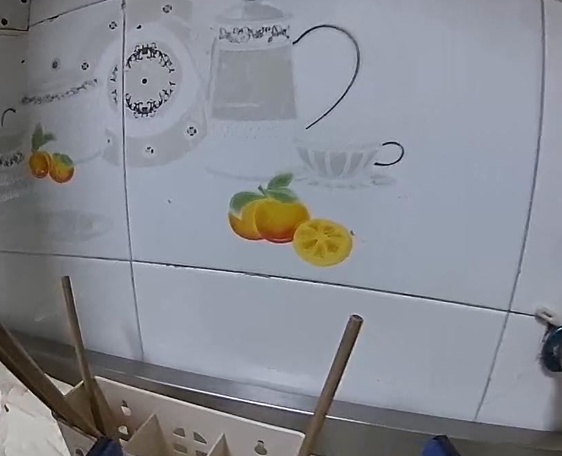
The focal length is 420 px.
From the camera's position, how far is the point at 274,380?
36.5 cm

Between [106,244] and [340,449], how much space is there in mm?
288

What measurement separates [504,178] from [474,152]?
0.029 meters

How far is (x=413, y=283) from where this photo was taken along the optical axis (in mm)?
311

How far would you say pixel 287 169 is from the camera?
0.319 metres

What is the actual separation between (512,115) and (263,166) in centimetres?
18.9

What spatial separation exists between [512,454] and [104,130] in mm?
460

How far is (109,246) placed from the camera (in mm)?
379

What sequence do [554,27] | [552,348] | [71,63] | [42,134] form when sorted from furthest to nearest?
[42,134] → [71,63] → [552,348] → [554,27]

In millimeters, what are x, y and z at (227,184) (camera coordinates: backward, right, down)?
(-334, -42, -35)

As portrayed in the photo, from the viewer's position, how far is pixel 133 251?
0.372 metres

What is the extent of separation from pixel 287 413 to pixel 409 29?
325 mm

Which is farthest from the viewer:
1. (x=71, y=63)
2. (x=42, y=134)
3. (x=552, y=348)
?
(x=42, y=134)

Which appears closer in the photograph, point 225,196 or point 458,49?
point 458,49

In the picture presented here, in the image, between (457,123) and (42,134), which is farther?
(42,134)

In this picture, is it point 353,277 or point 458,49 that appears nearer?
point 458,49

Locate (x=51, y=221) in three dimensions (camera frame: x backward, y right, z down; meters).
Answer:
(-0.392, -0.234, -0.017)

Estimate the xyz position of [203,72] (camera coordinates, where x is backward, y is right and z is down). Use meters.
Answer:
(-0.317, -0.058, -0.126)

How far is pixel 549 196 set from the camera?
26.7 centimetres

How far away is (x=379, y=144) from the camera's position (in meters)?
0.296

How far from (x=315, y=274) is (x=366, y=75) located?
0.158 metres

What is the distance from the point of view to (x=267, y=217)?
0.331 metres

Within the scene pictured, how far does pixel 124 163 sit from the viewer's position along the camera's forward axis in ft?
1.162
